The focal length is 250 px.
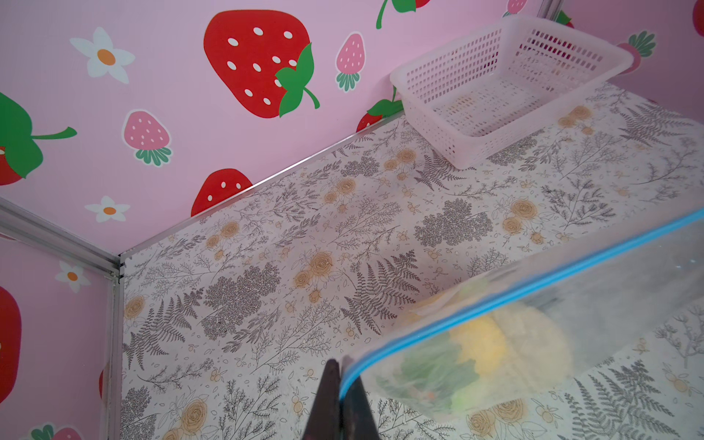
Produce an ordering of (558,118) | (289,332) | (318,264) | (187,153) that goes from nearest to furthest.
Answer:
(289,332) < (318,264) < (187,153) < (558,118)

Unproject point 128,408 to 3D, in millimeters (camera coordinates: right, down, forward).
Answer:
(-332, 258, 382)

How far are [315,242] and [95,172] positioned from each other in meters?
0.406

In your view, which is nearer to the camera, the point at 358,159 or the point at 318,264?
the point at 318,264

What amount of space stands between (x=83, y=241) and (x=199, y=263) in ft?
0.809

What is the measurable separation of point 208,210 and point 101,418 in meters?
0.393

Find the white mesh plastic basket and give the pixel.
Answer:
(430,129)

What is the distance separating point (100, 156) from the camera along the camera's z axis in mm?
424

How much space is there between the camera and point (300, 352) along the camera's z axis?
38.0 centimetres

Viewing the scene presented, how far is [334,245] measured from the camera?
46.1cm

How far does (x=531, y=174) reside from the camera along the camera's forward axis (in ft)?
1.523

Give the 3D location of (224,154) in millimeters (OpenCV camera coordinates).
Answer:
(-249, -152, 525)

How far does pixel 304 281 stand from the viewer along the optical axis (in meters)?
0.437

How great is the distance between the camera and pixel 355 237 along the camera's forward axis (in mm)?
463

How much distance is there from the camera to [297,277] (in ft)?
1.452

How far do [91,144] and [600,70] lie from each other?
35.96 inches

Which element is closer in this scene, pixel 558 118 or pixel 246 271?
pixel 246 271

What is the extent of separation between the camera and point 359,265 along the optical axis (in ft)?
1.425
